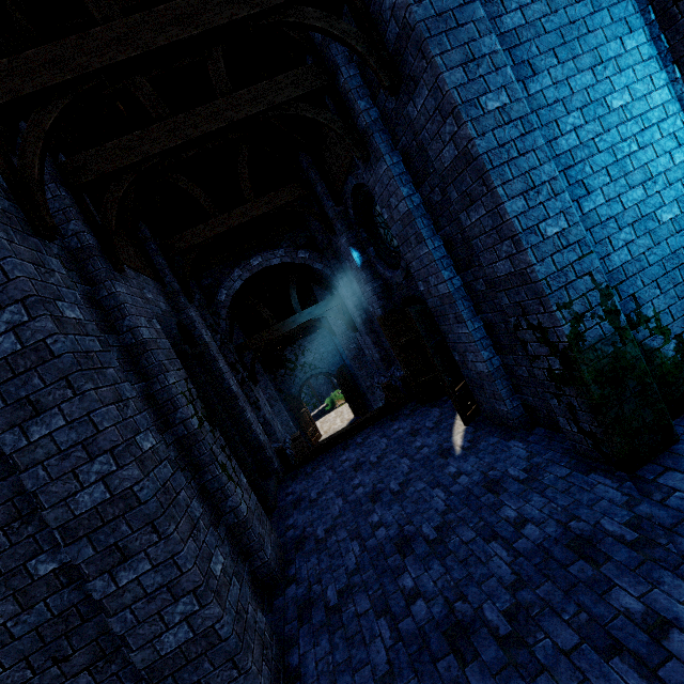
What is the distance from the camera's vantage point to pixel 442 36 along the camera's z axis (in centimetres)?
358

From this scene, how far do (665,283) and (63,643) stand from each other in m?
7.70

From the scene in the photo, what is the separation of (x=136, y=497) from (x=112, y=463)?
14.6 inches

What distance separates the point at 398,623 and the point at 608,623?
191cm

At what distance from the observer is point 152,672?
10.1 feet

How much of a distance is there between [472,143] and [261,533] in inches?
235

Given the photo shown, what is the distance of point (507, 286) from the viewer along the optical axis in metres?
4.24

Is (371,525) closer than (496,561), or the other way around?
(496,561)

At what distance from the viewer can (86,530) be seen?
2.99 meters

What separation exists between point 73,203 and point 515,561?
23.7ft

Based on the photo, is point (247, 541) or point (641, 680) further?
point (247, 541)

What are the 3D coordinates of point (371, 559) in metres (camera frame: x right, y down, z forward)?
(0.40, 2.97, 4.68)

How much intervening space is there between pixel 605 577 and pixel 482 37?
5.43m

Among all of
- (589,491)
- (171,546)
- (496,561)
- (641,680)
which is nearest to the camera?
(641,680)

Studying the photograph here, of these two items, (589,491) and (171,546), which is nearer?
(171,546)

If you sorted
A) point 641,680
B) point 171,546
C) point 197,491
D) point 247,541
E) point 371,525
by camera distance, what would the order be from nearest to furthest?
1. point 641,680
2. point 171,546
3. point 197,491
4. point 247,541
5. point 371,525

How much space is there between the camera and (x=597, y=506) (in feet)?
12.3

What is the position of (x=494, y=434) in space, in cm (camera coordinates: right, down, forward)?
(272, 165, 611)

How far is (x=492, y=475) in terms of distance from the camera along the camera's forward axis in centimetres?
509

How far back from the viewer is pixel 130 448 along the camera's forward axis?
3168mm

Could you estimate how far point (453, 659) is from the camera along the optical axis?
118 inches

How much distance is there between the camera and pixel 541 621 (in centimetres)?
295

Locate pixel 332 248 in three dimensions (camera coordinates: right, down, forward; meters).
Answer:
(-0.32, -3.27, 11.96)
